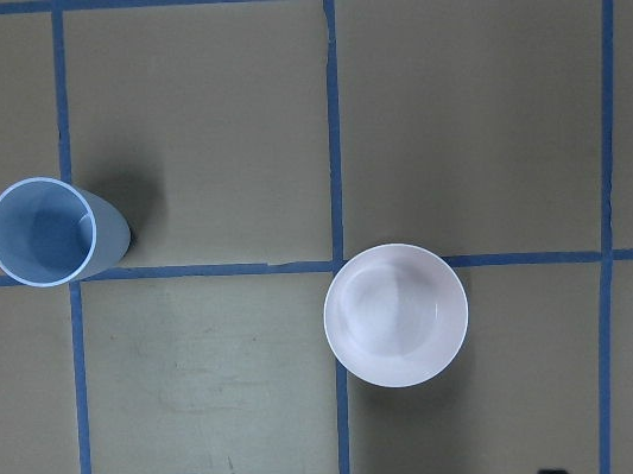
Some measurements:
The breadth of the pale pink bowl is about 5 inches.
